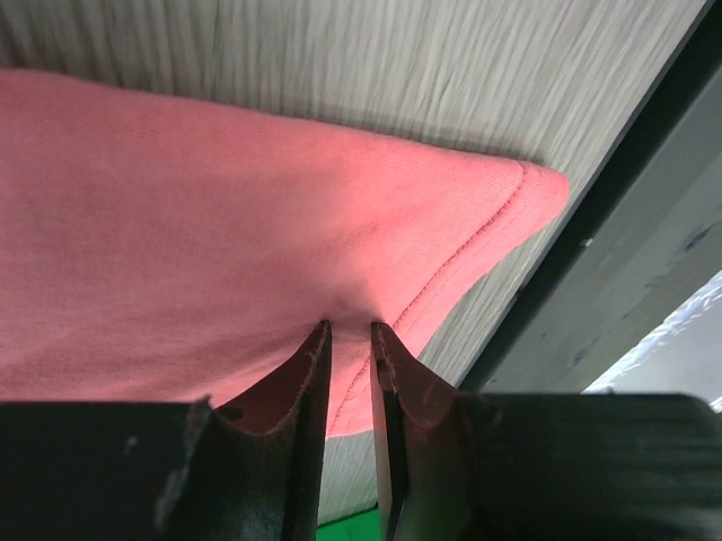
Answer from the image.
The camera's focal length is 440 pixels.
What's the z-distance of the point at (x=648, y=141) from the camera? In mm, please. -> roughly 133 mm
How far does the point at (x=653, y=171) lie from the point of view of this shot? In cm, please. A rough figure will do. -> roughly 14 cm
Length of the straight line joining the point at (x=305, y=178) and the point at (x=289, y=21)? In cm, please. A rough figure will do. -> roughly 3 cm
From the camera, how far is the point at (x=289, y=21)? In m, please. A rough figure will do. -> roughly 0.08 m
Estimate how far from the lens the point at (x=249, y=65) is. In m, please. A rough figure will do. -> roughly 0.08 m
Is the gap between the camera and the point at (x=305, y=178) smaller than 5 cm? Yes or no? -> no
